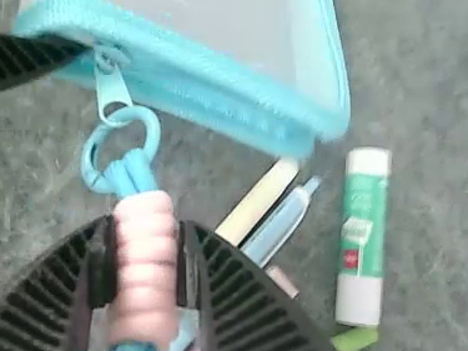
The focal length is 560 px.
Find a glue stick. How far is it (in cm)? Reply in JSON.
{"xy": [361, 277], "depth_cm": 25.9}
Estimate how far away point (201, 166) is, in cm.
27.1
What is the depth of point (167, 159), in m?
0.269
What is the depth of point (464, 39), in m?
0.312
